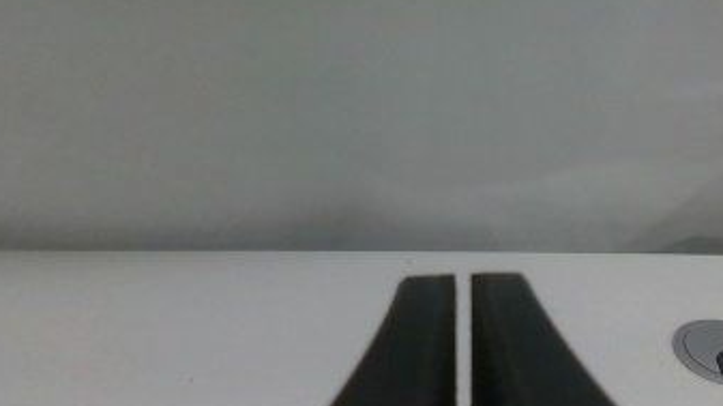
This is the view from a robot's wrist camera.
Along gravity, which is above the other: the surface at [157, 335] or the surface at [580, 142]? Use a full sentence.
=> The one that's higher is the surface at [580, 142].
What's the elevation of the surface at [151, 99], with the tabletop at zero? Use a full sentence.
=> The surface at [151, 99] is 96 mm above the tabletop.
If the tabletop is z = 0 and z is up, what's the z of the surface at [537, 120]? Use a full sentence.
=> Relative to the tabletop, the height of the surface at [537, 120] is 83 mm.
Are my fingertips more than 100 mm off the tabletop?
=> Yes.
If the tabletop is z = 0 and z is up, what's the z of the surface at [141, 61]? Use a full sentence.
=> The surface at [141, 61] is 121 mm above the tabletop.
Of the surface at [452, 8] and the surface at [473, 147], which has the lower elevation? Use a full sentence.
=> The one that's lower is the surface at [473, 147].
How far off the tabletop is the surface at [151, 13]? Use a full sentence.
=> Measured up from the tabletop, the surface at [151, 13] is at 151 mm.
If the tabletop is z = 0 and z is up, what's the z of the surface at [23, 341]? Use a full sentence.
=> Measured up from the tabletop, the surface at [23, 341] is at 0 mm.
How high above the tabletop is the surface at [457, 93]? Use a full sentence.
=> Measured up from the tabletop, the surface at [457, 93] is at 102 mm.
